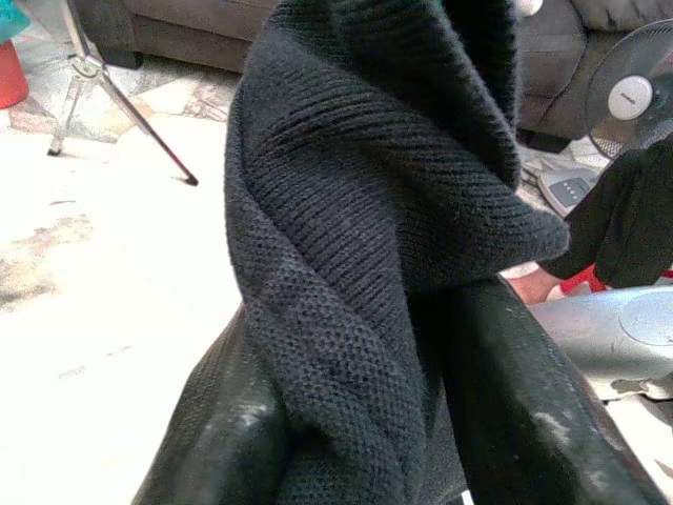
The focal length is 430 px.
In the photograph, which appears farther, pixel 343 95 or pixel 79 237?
pixel 79 237

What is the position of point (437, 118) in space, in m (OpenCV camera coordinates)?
(0.015, -0.020, 0.065)

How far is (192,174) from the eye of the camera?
1.18m

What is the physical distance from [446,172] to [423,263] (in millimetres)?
16

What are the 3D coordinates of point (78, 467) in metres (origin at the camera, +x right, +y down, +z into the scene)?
(-0.458, 0.381, 0.750)

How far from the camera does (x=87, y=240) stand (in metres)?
1.02

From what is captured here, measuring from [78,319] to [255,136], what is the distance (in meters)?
1.01

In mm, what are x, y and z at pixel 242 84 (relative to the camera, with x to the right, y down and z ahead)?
(-17, -29, 74)

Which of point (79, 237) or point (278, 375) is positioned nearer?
point (278, 375)

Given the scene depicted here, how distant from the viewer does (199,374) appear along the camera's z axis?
0.205 feet

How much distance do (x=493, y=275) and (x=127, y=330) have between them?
967 millimetres

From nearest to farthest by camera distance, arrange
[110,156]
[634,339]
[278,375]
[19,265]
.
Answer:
[278,375] → [634,339] → [19,265] → [110,156]

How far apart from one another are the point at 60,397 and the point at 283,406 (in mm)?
954

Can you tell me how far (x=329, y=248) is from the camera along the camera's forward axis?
0.197 feet

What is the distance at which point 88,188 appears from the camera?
1.11m

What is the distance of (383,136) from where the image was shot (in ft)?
0.20

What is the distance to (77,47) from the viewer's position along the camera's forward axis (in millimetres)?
878

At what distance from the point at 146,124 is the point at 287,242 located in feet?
3.56

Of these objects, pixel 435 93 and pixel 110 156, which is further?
pixel 110 156

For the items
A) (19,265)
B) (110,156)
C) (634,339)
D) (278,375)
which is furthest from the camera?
(110,156)

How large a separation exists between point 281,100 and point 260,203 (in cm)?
1.7

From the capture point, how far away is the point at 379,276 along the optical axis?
0.198 feet

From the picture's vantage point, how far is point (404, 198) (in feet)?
0.21
